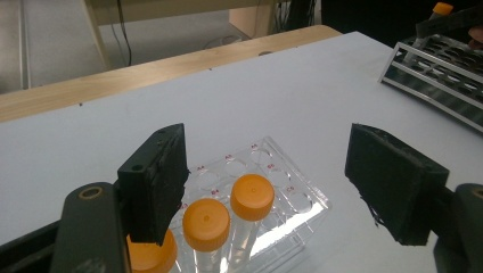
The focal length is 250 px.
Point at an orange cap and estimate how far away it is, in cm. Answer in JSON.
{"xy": [252, 191], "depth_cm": 11.9}
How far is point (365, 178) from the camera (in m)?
0.092
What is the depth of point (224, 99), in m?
0.365
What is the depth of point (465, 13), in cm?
32.2
